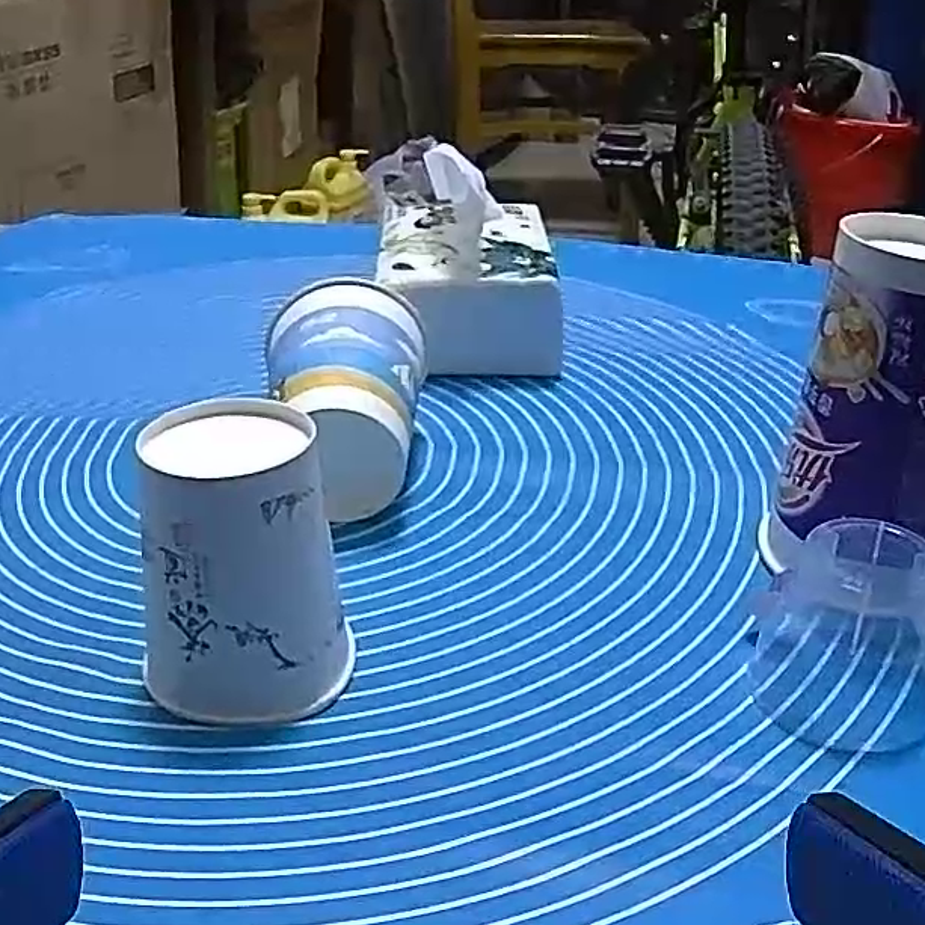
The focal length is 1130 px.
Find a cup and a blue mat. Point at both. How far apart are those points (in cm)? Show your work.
Cup: at (243, 566), depth ~ 29.9 cm
Blue mat: at (608, 844), depth ~ 28.0 cm
Difference in the image plane ~ 11.9 cm
Depth difference = 29.9 - 28.0 = 1.9 cm
Total distance = sqrt(difference in the image plane**2 + depth difference**2) = sqrt(11.9**2 + 1.9**2) = 12.1 cm
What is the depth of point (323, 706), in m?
0.326
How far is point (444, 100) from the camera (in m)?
2.145
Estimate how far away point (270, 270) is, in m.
0.671
